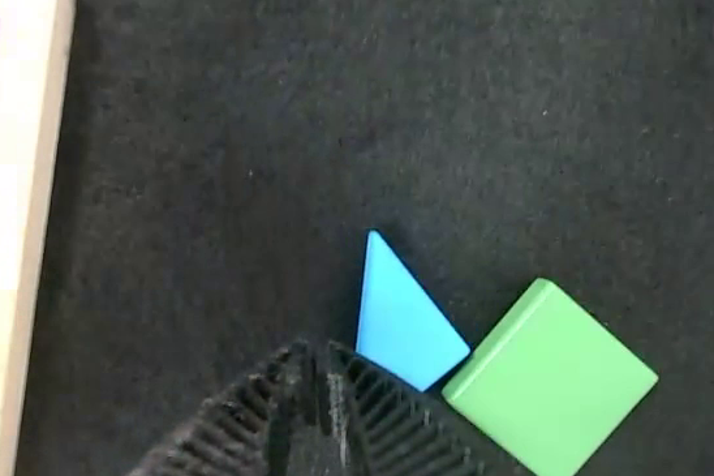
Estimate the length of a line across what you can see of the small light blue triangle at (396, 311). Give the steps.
Real size ≈ 1.9 cm
Edge pixels: (356, 343), (423, 290)
Size in the image = √((423 - 356)² + (343 - 290)²) = 85 px
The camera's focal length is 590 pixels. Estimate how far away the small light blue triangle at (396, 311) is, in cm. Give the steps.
Depth = focal length · real size / size in the image = 590 · 1.9 / 85 = 13.2 cm
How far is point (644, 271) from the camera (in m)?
0.141
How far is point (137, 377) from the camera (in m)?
0.136
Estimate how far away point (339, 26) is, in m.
0.129
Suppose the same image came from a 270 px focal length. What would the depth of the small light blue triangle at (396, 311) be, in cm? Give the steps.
Depth = focal length · real size / size in the image = 270 · 1.9 / 85 = 6.0 cm
